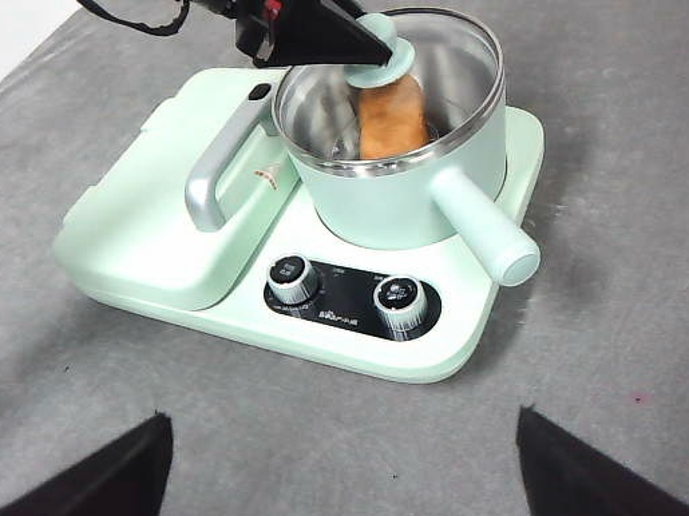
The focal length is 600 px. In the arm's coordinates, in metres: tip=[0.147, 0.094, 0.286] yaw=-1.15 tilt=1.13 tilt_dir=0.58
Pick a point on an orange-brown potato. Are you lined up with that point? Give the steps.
Orange-brown potato: pixel (389, 118)
Spot straight below the gripper: below the image
Error right in the image ≈ -0.007 m
Error up in the image ≈ 0.293 m
Image right, in the arm's axes = (cos(yaw), sin(yaw)) = (cos(-1.15), sin(-1.15)) = (0.408, -0.913)
Image up, in the arm's axes = (-sin(yaw), cos(yaw)) = (0.913, 0.408)
Move = error right × image right + error up × image up = -0.007 × (0.408, -0.913) + 0.293 × (0.913, 0.408) = (0.265, 0.126) m
Goal = tip + move = (0.147, 0.094) + (0.265, 0.126) = (0.412, 0.220) m
Distance to move = √(0.265² + 0.126²) = 0.293 m
Lined up (within 0.02 m)? 0.293 ≥ 0.02, so no
